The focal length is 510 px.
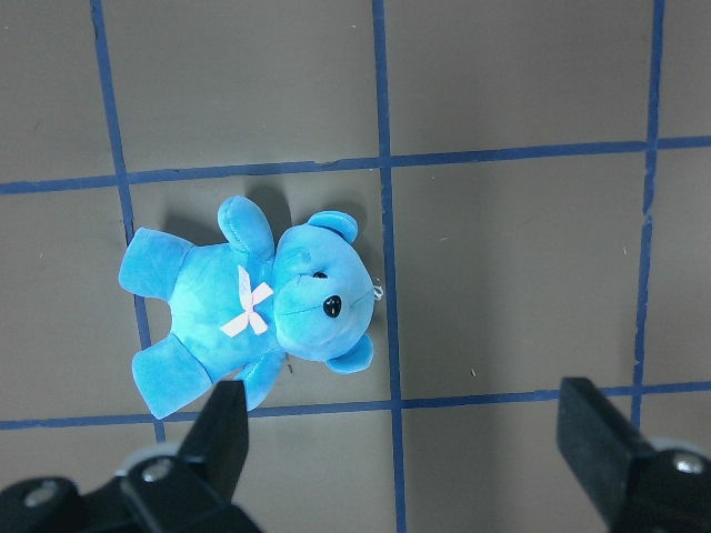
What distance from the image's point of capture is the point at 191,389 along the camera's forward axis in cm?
43.0

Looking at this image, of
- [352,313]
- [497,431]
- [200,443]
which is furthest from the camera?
[497,431]

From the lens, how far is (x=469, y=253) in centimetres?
47.8

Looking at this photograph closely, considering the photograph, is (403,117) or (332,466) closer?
(403,117)

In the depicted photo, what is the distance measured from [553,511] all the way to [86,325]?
492 mm

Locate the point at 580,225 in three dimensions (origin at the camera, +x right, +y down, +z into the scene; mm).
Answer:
(203, -37, 474)

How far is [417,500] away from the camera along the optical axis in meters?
0.512

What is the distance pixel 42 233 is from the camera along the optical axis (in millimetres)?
475

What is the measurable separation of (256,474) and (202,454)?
43.8 centimetres

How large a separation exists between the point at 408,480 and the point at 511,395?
13.2cm

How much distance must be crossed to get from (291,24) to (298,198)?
0.494ft

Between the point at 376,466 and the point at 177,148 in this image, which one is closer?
the point at 177,148

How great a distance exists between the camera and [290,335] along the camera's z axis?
1.351 feet

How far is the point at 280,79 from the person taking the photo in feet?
1.495

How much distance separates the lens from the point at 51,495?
9.5 cm

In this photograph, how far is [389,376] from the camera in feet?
1.622

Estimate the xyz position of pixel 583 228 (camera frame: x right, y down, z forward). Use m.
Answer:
(0.206, -0.035, 0.474)

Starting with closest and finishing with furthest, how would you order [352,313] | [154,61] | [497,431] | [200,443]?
[200,443]
[352,313]
[154,61]
[497,431]

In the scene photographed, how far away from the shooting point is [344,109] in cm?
45.9

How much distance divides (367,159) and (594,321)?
0.263 meters

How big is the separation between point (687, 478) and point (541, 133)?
0.409 metres

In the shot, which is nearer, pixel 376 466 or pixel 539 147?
pixel 539 147

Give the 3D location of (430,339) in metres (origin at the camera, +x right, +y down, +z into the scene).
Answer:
(0.067, 0.070, 0.489)
